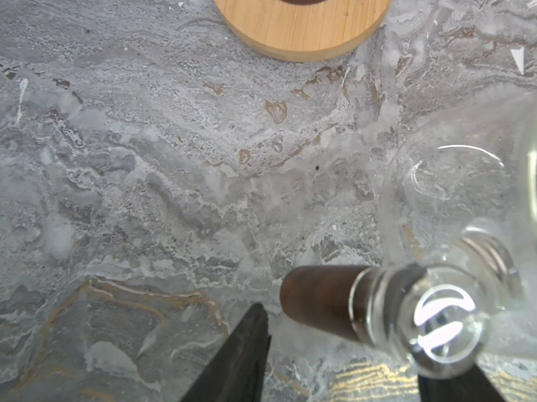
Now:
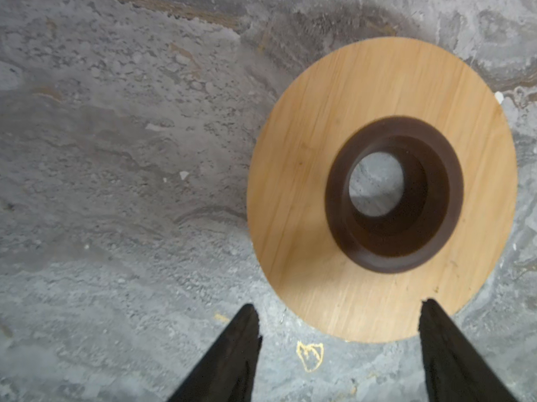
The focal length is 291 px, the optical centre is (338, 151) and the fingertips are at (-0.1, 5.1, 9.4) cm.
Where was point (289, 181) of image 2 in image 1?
out of view
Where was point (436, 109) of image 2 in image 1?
out of view
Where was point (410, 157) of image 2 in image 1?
out of view
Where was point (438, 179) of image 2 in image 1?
out of view
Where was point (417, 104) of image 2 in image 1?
out of view
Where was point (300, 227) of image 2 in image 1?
out of view
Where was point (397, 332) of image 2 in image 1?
[323, 41]
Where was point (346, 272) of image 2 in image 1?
[275, 6]
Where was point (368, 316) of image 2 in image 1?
[297, 32]
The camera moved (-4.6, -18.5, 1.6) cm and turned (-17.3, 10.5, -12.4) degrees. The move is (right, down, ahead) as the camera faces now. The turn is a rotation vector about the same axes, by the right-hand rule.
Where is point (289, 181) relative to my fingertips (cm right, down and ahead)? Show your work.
Match in image 1: out of view, so can't triangulate
Depth: about 11.3 cm
Right of the camera = (x - centre x) * depth / focal length = (289 - 338) * 11.3 / 291 = -1.9 cm
Down from the camera = (y - centre y) * depth / focal length = (181 - 151) * 11.3 / 291 = 1.2 cm
Offset = (right, down, depth) - fingertips = (-1.9, 1.2, 11.3) - (-0.1, 5.1, 9.4) = (-1.8, -3.9, 1.9) cm
Between the fingers? no
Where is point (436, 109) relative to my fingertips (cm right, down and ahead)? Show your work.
Match in image 1: out of view, so can't triangulate
Depth: about 12.5 cm
Right of the camera = (x - centre x) * depth / focal length = (436 - 338) * 12.5 / 291 = 4.2 cm
Down from the camera = (y - centre y) * depth / focal length = (109 - 151) * 12.5 / 291 = -1.8 cm
Offset = (right, down, depth) - fingertips = (4.2, -1.8, 12.5) - (-0.1, 5.1, 9.4) = (4.3, -6.9, 3.1) cm
Between the fingers? no
